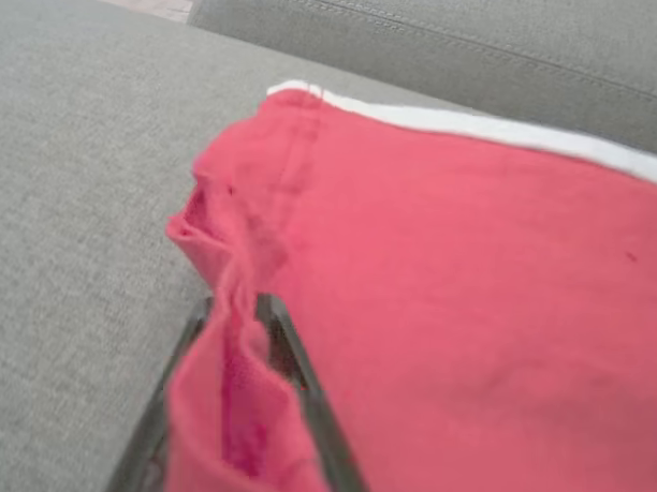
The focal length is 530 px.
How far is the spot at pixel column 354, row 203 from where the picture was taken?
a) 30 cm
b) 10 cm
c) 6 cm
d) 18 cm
d) 18 cm
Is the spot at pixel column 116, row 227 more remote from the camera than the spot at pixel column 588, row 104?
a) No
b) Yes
a) No
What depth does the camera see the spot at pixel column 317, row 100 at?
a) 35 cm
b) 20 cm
b) 20 cm
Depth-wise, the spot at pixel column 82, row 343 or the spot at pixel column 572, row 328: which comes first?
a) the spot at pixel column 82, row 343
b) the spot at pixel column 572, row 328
a) the spot at pixel column 82, row 343
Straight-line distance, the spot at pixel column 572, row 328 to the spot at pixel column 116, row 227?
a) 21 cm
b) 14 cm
b) 14 cm
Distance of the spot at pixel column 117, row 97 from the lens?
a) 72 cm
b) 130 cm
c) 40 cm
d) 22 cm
d) 22 cm
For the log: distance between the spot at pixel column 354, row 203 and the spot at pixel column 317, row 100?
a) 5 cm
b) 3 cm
a) 5 cm
